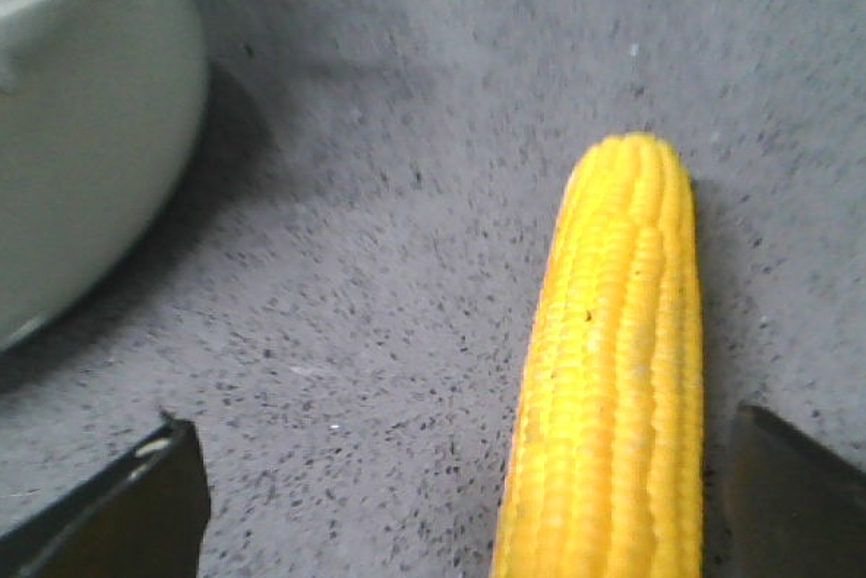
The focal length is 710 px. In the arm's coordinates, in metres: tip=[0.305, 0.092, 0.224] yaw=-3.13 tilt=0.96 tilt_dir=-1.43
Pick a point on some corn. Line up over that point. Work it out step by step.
Corn: at (615, 419)
Spot straight below the gripper: (513, 552)
Offset right in the image ≈ 0.028 m
Offset up in the image ≈ 0.028 m
Image right, in the arm's axes = (cos(yaw), sin(yaw)) = (cos(-3.13), sin(-3.13)) = (-1.000, -0.012)
Image up, in the arm's axes = (-sin(yaw), cos(yaw)) = (0.012, -1.000)
Move = offset right * image right + offset up * image up = 0.028 * (-1.000, -0.012) + 0.028 * (0.012, -1.000) = (-0.028, -0.028) m
New position = tip + move = (0.305, 0.092) + (-0.028, -0.028) = (0.277, 0.064) m
Distance to move = sqrt((-0.028)^2 + (-0.028)^2) = 0.040 m
Lined up before moving (within 0.02 m)? 0.040 >= 0.02, so no
